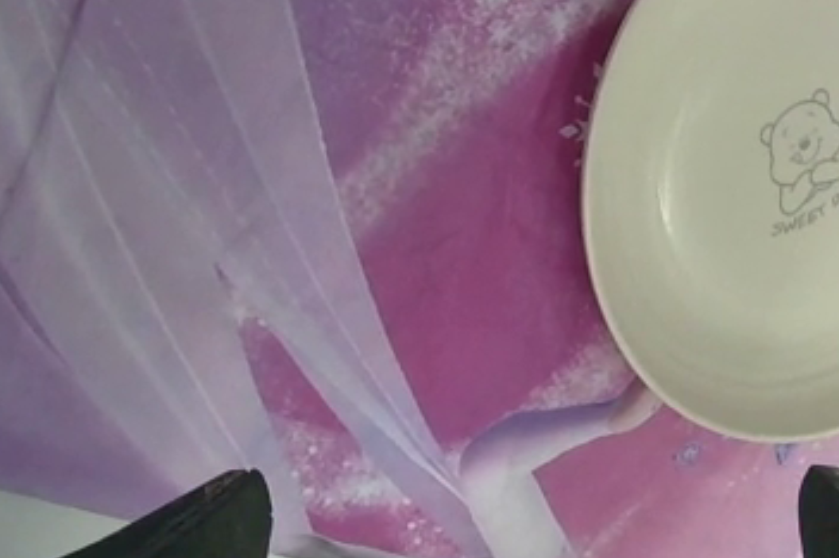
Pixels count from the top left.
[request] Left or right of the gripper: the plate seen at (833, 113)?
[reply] Right.
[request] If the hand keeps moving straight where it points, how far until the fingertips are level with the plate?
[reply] About 7.9 inches.
